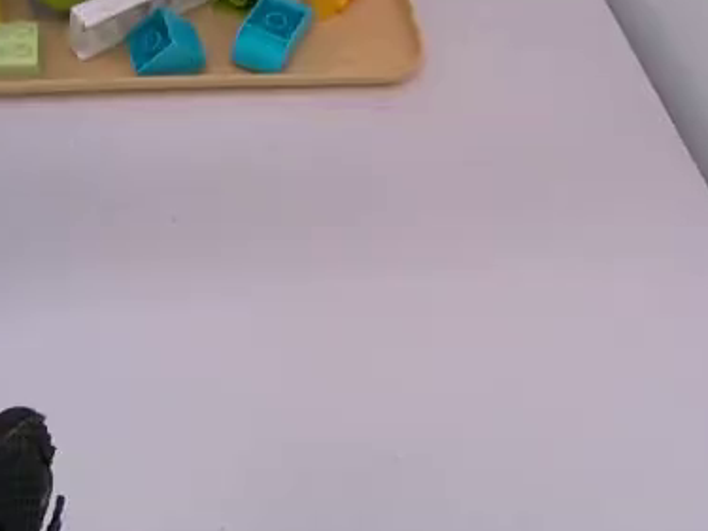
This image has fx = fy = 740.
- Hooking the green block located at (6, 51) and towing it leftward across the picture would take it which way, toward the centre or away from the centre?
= away from the centre
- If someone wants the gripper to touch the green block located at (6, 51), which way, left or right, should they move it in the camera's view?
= left
